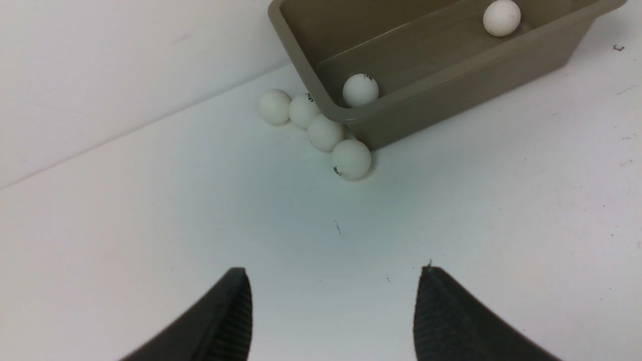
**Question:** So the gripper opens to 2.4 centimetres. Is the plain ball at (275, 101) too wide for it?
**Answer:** Yep

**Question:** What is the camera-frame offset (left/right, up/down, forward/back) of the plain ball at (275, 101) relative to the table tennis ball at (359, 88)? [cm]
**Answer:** 9.1 centimetres left, 0.4 centimetres down, 4.5 centimetres forward

